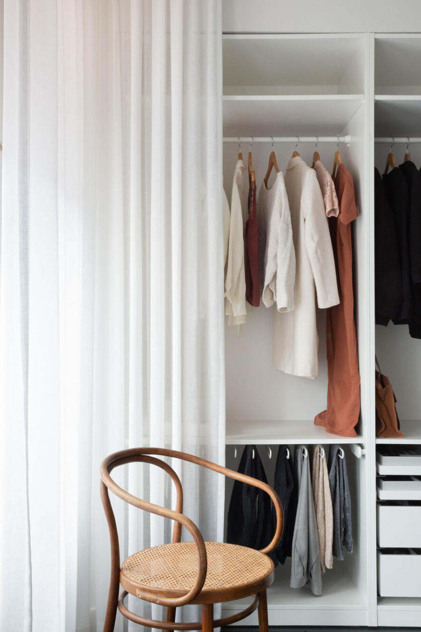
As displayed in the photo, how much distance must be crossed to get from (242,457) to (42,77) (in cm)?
166

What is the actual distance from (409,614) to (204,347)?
138cm

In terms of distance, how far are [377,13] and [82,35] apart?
1.18 m

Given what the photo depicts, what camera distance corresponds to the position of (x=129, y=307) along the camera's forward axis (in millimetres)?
1998

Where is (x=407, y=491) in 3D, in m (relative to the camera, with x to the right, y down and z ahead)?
(0.80, 0.71, 2.19)

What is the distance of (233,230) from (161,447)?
3.10 ft

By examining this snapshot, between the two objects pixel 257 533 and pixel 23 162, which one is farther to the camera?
pixel 257 533

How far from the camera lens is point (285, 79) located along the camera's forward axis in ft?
8.61

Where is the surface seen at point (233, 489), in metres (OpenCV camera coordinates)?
(0.10, 0.75, 2.32)

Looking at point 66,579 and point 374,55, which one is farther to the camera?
point 374,55

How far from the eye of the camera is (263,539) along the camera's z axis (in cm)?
228

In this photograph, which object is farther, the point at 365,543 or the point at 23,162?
the point at 365,543

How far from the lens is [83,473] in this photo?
1.96m

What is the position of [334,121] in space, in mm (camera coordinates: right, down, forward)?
(587, -920, 2534)

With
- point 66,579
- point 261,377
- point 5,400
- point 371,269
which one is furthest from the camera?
point 261,377

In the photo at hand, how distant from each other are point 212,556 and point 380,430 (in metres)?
0.99

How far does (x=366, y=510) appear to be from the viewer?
221cm

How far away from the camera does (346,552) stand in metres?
2.56

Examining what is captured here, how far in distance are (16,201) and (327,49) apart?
1.53 metres

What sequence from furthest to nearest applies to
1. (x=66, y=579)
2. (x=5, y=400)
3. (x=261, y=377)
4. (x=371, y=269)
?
(x=261, y=377)
(x=371, y=269)
(x=66, y=579)
(x=5, y=400)

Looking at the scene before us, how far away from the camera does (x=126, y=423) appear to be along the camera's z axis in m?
2.02

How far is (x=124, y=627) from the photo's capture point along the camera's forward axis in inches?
81.6

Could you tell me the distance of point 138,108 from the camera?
1992 mm
